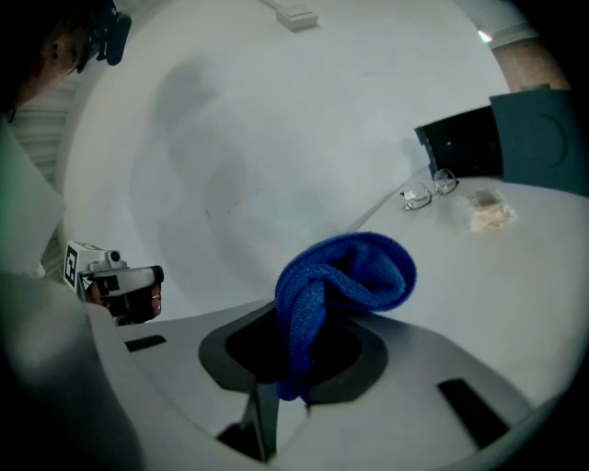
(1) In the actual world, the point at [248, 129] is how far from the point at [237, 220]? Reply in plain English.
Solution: The point at [248, 129] and the point at [237, 220] are 227 mm apart.
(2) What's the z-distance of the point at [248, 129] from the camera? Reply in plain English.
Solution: The distance between the lens and the point at [248, 129] is 271 mm.
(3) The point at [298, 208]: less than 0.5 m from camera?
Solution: yes
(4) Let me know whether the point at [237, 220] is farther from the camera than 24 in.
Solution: no
